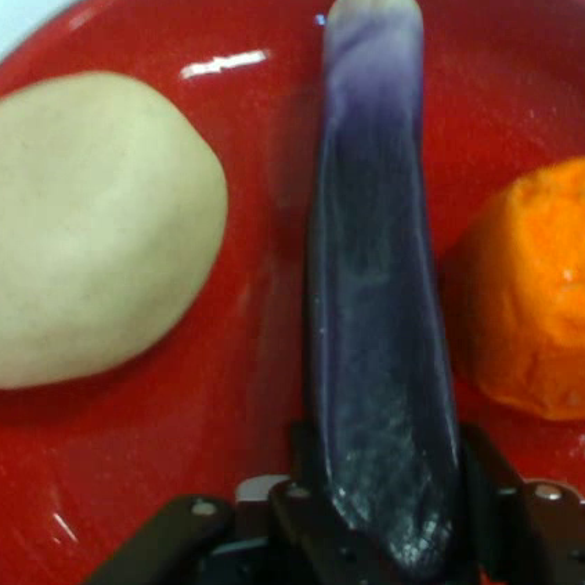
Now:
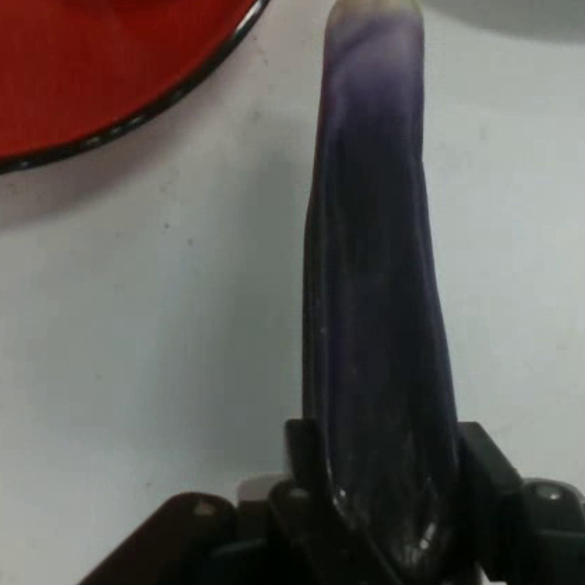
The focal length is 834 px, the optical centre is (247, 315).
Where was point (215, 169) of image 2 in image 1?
out of view
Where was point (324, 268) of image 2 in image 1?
moved
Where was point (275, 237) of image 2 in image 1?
out of view
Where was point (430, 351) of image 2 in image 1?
moved
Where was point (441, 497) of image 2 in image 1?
moved
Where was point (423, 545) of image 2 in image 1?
moved
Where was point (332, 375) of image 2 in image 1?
moved
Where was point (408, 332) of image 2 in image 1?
moved
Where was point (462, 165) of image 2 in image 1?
out of view
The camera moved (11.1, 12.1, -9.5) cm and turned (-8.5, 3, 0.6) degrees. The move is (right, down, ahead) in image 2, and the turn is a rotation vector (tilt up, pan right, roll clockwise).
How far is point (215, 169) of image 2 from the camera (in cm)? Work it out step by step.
In image 1: out of view, so can't triangulate
Depth ≈ 31.3 cm
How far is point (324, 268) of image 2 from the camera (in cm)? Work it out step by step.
In image 1: it moved, so can't triangulate
Depth ≈ 18.7 cm
